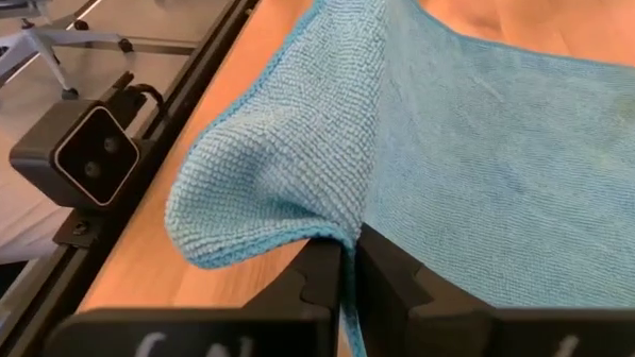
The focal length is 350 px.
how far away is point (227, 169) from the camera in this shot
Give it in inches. 3.8 in or so.
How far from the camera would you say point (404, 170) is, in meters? It's 0.214 m away.
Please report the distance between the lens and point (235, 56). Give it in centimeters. The camera is 30.2 cm from point (235, 56).
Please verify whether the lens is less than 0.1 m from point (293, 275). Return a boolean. true
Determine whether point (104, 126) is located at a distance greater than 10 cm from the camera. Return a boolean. true
